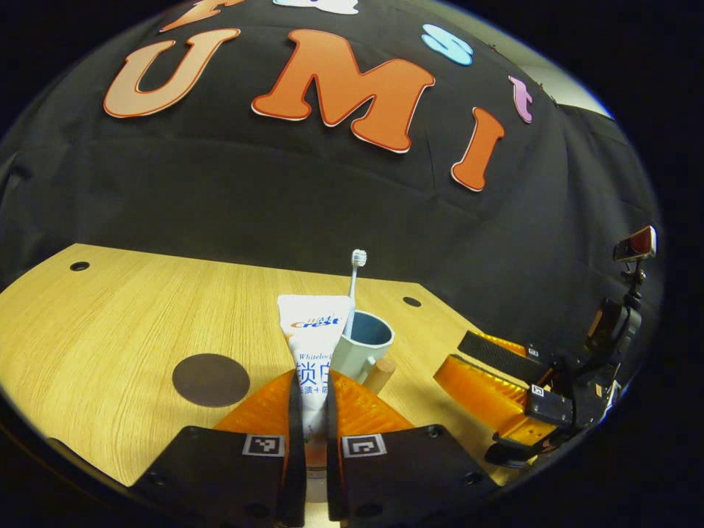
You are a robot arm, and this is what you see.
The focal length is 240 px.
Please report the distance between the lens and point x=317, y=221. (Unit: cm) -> 55.7 centimeters.
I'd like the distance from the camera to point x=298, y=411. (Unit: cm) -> 8.3 centimeters.
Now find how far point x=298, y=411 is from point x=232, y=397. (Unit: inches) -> 8.5 inches.
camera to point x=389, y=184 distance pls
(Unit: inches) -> 22.4 inches.
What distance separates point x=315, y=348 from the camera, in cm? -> 12.3 centimeters.
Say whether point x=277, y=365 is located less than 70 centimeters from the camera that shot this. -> Yes.
